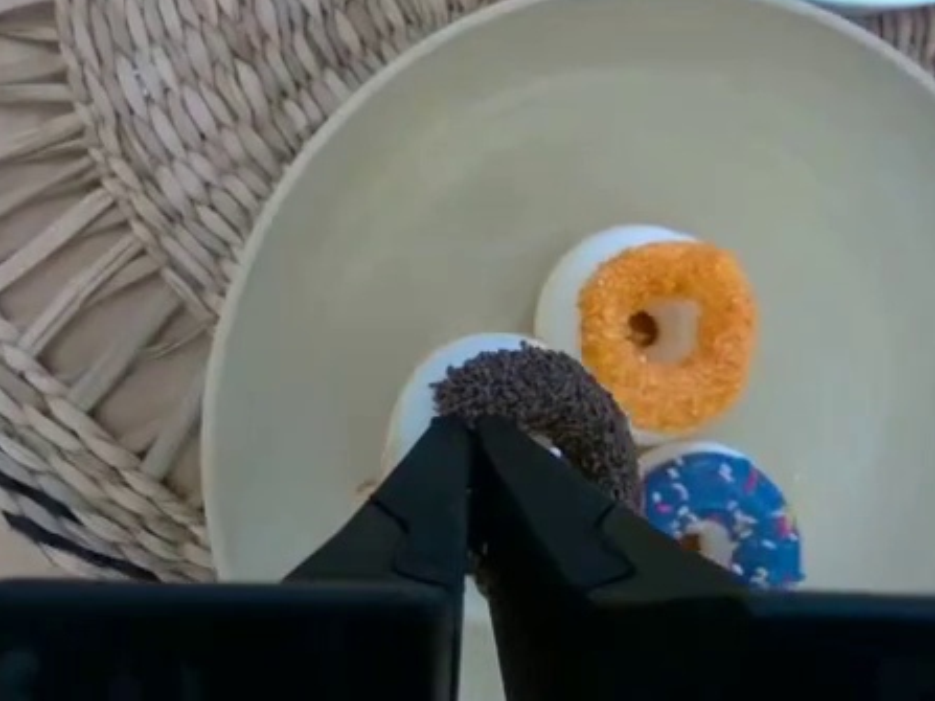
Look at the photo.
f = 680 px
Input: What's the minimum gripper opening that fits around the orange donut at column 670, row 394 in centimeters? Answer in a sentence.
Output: A grasp on the orange donut at column 670, row 394 requires a jaw opening of about 3.9 cm.
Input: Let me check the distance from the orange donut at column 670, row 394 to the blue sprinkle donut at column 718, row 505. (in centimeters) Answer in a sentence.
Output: The blue sprinkle donut at column 718, row 505 lies at a distance from the orange donut at column 670, row 394 of about 2.5 cm.
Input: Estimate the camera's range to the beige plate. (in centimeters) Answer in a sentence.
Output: In this image, the depth of the beige plate is roughly 15.8 cm.
